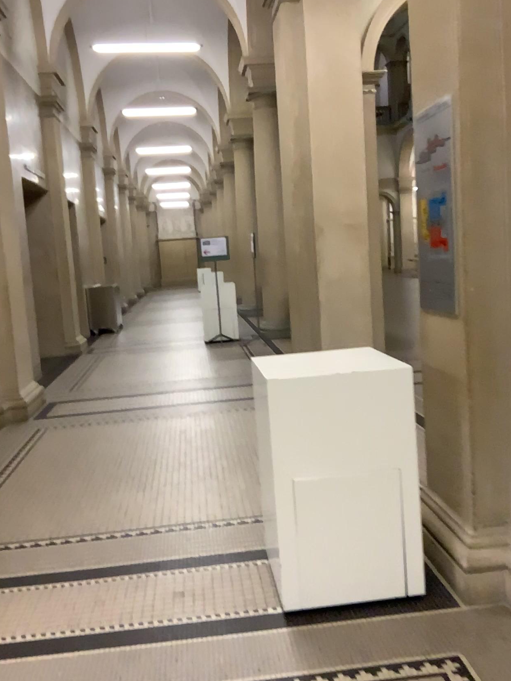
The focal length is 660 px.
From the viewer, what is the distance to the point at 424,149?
110 inches

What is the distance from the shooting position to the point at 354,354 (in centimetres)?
288

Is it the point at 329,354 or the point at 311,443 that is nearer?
the point at 311,443

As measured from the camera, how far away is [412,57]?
2.98 metres

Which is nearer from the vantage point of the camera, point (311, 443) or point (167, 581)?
point (311, 443)

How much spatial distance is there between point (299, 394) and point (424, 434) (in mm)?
833

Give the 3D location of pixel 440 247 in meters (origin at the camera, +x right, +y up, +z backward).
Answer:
(0.81, 0.41, -2.87)

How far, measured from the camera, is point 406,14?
3.06 m

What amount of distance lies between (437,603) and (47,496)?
2589 millimetres

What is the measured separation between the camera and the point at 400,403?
2698 millimetres

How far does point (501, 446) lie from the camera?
9.05 feet

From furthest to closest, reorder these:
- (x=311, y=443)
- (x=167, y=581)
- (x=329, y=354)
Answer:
(x=167, y=581) → (x=329, y=354) → (x=311, y=443)

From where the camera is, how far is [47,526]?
3.81 metres

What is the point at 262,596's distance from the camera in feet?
9.56

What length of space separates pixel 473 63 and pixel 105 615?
2.74 meters

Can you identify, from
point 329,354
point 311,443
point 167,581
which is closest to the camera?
point 311,443

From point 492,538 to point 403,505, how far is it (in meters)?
0.43

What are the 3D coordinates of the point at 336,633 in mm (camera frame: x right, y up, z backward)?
(314, -1144, -2609)

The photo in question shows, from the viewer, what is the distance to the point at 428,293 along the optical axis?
2997mm

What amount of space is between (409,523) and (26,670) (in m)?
1.60

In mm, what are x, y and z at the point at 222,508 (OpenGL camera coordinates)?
(-196, -994, -3931)

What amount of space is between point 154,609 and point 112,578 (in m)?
0.39
